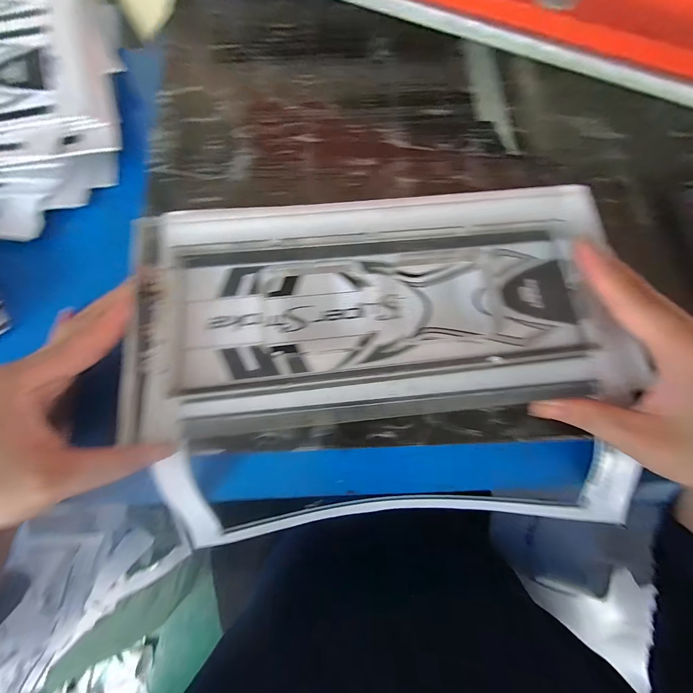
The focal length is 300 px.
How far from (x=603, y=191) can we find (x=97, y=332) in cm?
39.3

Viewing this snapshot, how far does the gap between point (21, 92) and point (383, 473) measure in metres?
0.445

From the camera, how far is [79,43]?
0.891ft

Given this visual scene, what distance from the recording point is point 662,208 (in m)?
0.241

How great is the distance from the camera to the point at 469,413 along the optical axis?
7.97 inches

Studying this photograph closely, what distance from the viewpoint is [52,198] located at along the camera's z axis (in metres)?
0.249

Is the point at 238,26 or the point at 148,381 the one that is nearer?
the point at 148,381

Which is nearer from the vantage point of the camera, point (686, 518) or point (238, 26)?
point (686, 518)

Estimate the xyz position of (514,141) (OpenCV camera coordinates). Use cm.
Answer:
(14.4, -17.6, 25.6)

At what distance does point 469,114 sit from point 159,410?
0.340 metres

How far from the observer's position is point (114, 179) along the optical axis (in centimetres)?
27.0

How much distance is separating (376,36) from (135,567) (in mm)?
884

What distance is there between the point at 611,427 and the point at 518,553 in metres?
0.314

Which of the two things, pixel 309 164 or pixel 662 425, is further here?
pixel 309 164

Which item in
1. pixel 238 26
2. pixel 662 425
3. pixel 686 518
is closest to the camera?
pixel 662 425

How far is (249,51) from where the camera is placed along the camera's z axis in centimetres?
27.6

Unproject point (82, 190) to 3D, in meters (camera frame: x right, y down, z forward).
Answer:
(-0.229, -0.135, 0.258)

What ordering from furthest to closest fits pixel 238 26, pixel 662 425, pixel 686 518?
1. pixel 238 26
2. pixel 686 518
3. pixel 662 425

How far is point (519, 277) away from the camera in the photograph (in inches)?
8.49

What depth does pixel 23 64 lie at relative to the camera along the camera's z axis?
0.832 ft

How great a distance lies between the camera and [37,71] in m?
0.255

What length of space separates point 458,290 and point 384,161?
128 millimetres

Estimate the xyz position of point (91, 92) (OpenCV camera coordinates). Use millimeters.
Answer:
(-225, -225, 263)
